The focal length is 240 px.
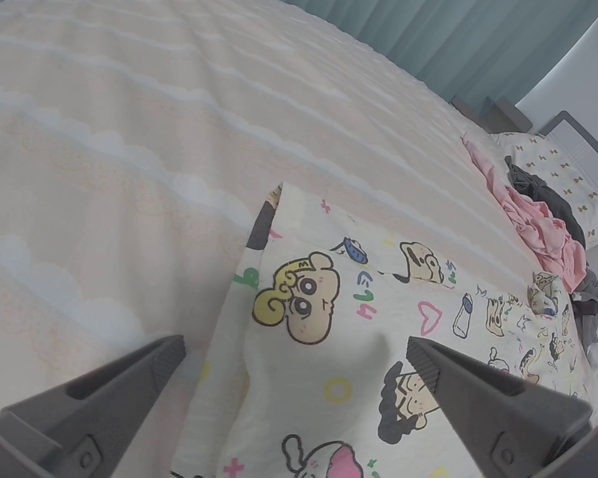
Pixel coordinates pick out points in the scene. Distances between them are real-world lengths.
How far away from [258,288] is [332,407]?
0.206ft

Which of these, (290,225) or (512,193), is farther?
(512,193)

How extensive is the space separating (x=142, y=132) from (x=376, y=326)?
0.582 feet

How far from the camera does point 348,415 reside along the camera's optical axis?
0.303 ft

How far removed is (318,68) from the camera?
0.30 meters

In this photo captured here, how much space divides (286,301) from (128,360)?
68 millimetres

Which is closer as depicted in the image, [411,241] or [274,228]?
[274,228]

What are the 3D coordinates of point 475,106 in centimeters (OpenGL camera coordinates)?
(118.6, 86.5, -121.8)

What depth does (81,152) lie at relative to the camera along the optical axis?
97 millimetres

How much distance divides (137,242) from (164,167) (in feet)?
0.16

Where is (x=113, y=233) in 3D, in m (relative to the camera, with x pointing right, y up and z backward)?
(-0.083, 0.002, -0.090)

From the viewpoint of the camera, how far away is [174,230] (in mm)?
104

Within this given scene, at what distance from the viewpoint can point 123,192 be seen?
10.0 cm

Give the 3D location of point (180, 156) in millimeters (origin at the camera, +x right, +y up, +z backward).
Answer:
(-69, 48, -125)

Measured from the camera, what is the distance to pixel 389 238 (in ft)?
0.51

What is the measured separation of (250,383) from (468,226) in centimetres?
29.2

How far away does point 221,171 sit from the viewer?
133 mm

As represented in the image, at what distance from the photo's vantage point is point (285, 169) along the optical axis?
0.516ft

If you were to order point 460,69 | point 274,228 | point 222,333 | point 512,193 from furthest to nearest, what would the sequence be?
point 460,69, point 512,193, point 274,228, point 222,333

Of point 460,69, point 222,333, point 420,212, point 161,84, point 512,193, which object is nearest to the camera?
point 222,333

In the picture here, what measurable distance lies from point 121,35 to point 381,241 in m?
0.33

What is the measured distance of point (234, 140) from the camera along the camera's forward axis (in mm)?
150

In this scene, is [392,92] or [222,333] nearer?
[222,333]
